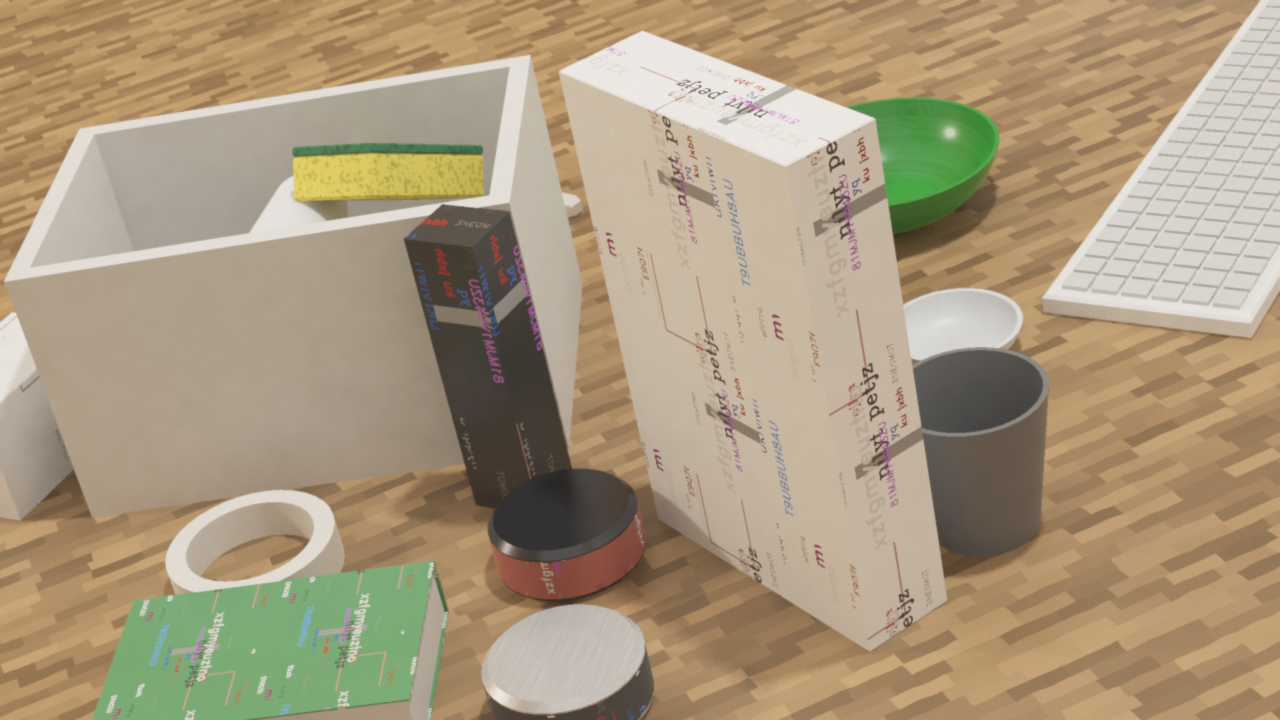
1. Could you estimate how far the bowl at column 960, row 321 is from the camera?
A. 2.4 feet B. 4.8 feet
B
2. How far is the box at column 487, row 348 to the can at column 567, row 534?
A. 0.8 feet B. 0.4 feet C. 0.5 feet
B
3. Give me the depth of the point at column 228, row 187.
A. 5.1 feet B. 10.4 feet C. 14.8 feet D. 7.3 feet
A
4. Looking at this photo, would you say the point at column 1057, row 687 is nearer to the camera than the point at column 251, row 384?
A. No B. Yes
B
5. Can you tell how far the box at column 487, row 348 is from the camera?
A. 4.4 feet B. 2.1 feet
A
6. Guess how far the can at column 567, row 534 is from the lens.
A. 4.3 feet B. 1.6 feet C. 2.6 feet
A
